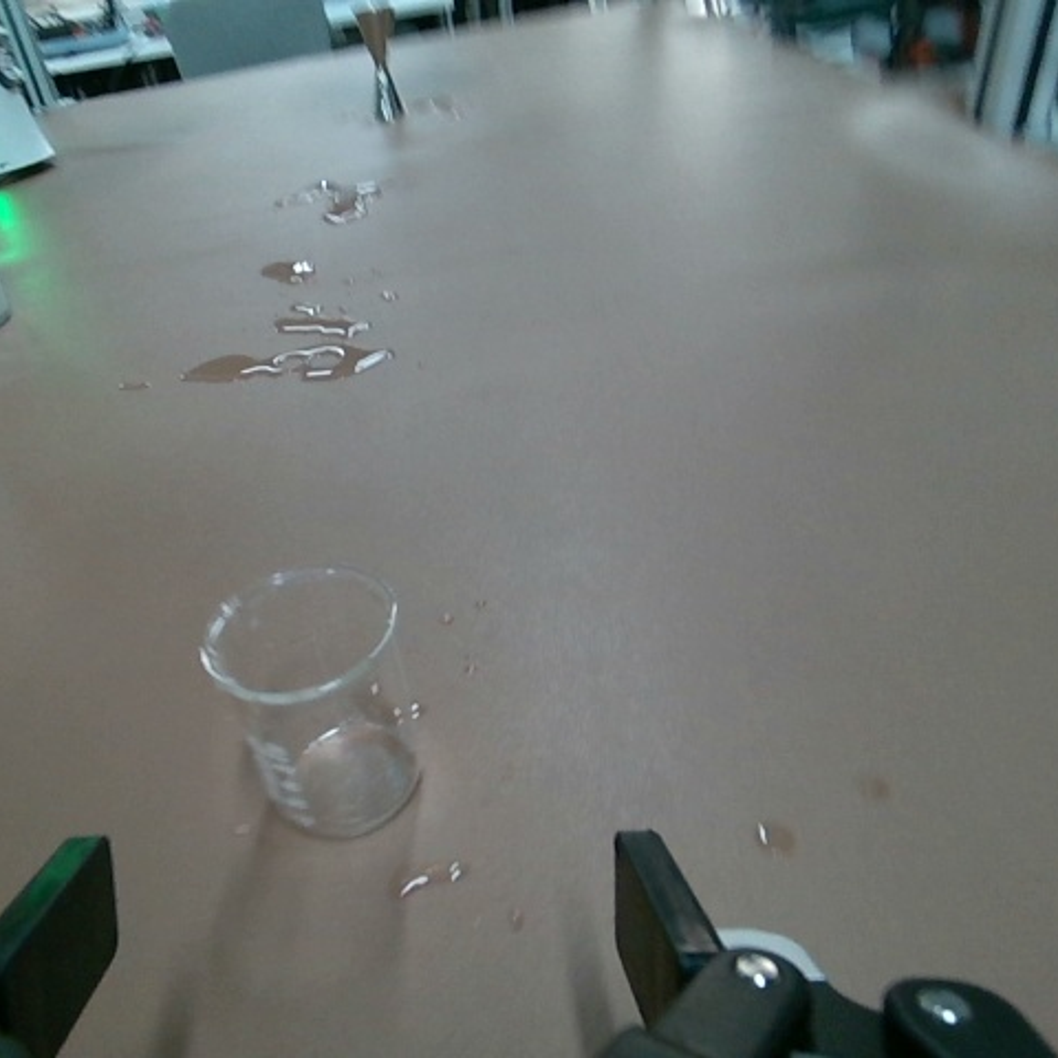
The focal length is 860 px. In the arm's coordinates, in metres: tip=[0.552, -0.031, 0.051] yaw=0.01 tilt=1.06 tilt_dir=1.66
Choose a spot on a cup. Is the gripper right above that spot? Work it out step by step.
Cup: pixel (298, 649)
Spot straight below the gripper: (415, 988)
Gap right in the picture ~ -0.041 m
Gap up in the picture ~ 0.121 m
Picture right, in the arm's axes = (cos(yaw), sin(yaw)) = (cos(0.01), sin(0.01)) = (1.000, 0.010)
Picture up, in the arm's axes = (-sin(yaw), cos(yaw)) = (-0.010, 1.000)
Move = gap right * picture right + gap up * picture up = -0.041 * (1.000, 0.010) + 0.121 * (-0.010, 1.000) = (-0.042, 0.121) m
Goal = tip + move = (0.552, -0.031) + (-0.042, 0.121) = (0.510, 0.090) m
Distance to move = sqrt((-0.042)**2 + 0.121**2) = 0.128 m
Lined up (within 0.02 m)? 0.128 >= 0.02, so no
